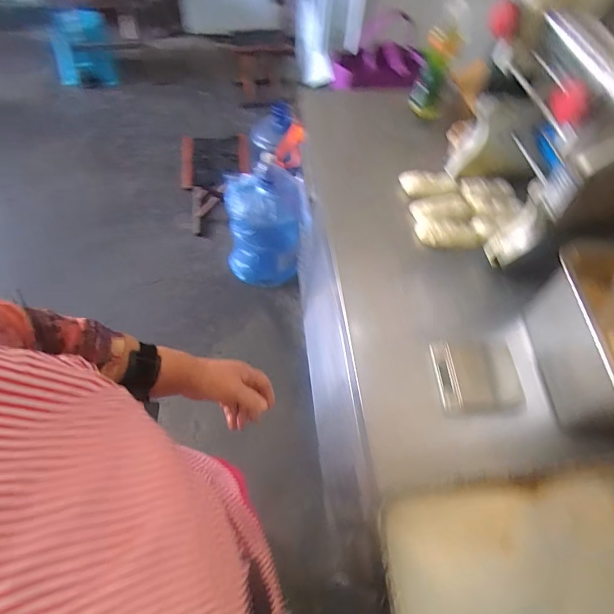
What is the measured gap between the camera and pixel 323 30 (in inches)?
80.97

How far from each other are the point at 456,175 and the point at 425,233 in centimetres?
18.9

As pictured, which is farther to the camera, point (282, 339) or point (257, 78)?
point (257, 78)

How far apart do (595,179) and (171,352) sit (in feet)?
1.90

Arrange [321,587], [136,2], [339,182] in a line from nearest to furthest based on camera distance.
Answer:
[321,587] → [339,182] → [136,2]

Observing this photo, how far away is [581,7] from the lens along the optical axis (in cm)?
56.1

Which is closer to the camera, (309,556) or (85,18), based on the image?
(309,556)

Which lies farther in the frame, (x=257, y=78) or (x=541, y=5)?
(x=257, y=78)

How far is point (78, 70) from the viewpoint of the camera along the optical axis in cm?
198.0

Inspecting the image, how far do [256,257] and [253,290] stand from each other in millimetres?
161

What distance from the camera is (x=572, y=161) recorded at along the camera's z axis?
19.26 inches

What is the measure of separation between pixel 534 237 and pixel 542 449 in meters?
0.33

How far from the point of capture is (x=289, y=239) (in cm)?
140.1

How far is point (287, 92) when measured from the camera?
2.19m

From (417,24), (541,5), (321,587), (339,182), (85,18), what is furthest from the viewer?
(85,18)

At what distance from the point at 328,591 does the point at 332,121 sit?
140.6cm

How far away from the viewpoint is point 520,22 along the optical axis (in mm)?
585

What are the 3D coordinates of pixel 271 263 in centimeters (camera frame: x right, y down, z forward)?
(-13.9, -17.0, 148.7)

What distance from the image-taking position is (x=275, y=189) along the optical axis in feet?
4.15

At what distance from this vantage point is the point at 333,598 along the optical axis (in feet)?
3.60

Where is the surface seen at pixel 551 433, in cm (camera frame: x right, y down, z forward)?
(35.7, 18.4, 55.8)

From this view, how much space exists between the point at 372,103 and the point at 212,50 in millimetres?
1478

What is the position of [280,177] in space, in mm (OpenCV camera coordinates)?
(-87, -429, 1264)
